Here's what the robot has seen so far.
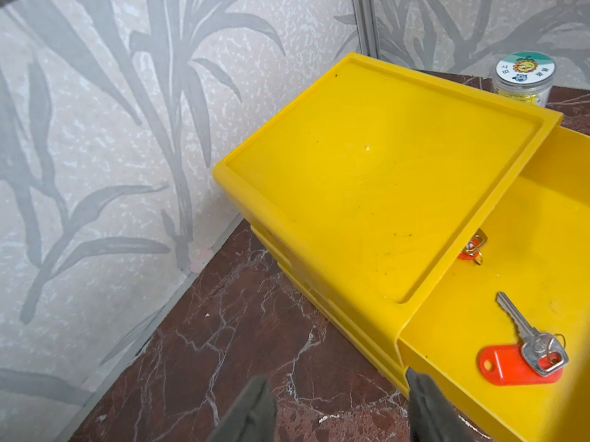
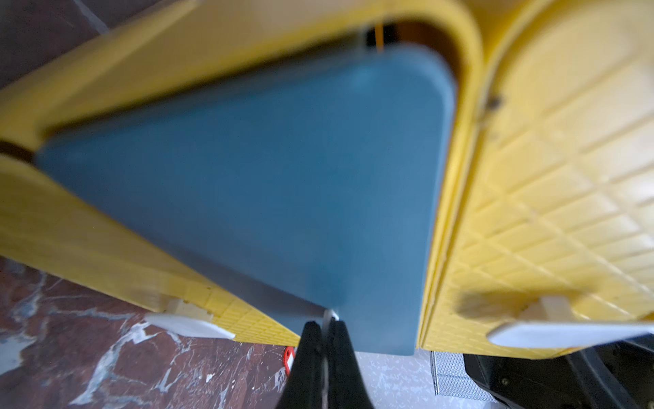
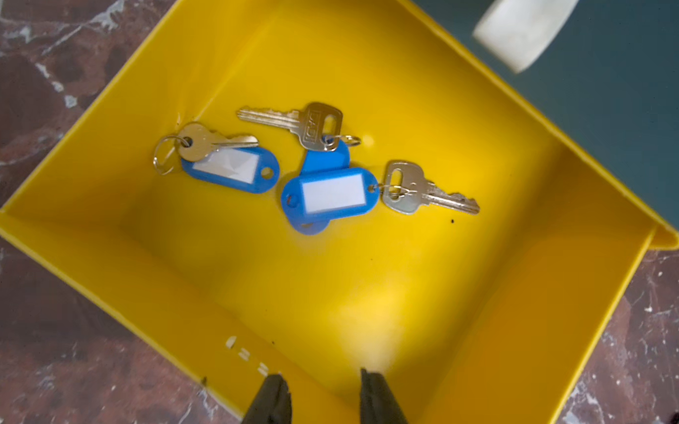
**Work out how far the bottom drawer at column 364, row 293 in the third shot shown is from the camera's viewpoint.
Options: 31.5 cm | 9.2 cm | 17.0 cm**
17.0 cm

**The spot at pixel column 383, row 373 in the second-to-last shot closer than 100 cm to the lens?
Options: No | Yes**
Yes

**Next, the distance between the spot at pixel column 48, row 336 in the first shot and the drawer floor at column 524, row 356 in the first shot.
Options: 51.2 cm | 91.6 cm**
51.2 cm

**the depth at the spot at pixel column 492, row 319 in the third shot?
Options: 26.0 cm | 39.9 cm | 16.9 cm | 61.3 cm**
16.9 cm

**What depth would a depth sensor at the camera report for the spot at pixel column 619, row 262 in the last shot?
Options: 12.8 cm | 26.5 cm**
12.8 cm

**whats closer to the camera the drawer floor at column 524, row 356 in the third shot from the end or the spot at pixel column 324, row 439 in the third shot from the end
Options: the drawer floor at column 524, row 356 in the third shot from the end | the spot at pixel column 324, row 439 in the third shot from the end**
the drawer floor at column 524, row 356 in the third shot from the end

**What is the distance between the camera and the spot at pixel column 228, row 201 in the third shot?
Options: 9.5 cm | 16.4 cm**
16.4 cm

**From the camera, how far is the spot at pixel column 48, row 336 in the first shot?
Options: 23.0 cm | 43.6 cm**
43.6 cm

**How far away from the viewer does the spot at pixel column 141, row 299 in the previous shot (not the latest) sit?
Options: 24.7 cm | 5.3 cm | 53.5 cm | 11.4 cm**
11.4 cm

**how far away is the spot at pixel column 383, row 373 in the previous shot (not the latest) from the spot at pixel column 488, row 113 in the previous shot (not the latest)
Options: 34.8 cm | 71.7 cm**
71.7 cm

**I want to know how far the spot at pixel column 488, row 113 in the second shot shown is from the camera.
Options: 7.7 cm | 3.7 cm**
3.7 cm

